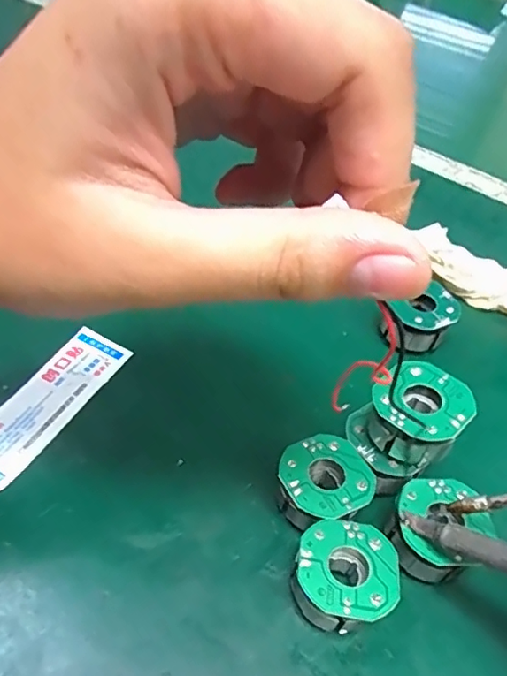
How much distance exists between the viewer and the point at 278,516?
0.610ft

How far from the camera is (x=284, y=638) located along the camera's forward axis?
15.7 centimetres

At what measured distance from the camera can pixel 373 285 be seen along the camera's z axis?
100 millimetres

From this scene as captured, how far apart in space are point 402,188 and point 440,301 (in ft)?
0.510

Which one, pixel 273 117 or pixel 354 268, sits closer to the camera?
pixel 354 268

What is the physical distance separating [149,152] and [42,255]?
0.027m

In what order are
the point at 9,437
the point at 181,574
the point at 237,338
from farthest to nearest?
the point at 237,338
the point at 9,437
the point at 181,574

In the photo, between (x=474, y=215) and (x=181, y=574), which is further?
(x=474, y=215)

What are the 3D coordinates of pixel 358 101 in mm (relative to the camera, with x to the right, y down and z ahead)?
(17, -38, 96)

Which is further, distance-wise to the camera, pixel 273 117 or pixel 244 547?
pixel 244 547

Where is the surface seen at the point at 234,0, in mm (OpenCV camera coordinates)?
(-3, -49, 86)

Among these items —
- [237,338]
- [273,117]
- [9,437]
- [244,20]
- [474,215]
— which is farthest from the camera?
[474,215]

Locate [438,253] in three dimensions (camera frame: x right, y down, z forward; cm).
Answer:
(9.0, -4.0, 28.0)

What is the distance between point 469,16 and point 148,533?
3.541 feet

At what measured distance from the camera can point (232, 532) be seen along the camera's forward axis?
0.594 ft

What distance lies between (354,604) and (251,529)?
0.046m

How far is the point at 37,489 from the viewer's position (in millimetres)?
183

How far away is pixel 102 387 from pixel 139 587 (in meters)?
0.087

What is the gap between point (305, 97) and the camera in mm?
98

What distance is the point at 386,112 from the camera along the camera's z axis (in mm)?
97

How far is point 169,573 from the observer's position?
0.168 m

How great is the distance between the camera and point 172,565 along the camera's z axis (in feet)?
0.559

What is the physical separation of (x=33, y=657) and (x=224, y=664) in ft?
0.189
